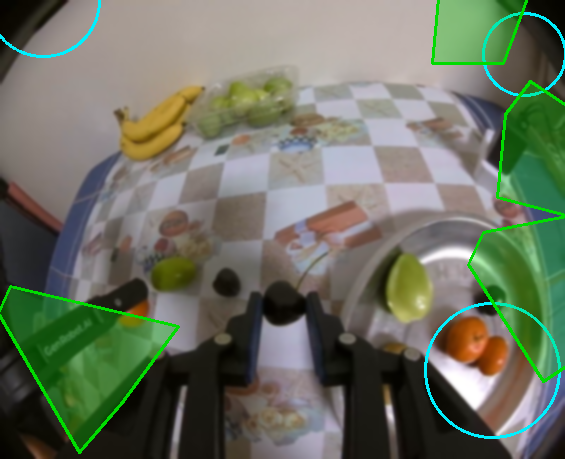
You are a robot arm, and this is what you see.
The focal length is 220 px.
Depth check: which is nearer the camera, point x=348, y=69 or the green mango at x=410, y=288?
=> the green mango at x=410, y=288
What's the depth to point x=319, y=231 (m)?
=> 0.208 m
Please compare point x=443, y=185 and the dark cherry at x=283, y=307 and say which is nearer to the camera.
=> the dark cherry at x=283, y=307
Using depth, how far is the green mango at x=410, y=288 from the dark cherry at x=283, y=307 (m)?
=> 0.095 m
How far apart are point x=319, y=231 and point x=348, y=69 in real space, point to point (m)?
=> 0.327 m
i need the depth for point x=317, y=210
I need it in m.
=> 0.217 m
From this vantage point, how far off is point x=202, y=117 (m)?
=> 0.269 m
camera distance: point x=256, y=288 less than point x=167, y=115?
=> yep
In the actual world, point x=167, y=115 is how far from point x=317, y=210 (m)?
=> 0.337 m
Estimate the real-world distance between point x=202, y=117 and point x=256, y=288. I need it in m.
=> 0.259 m
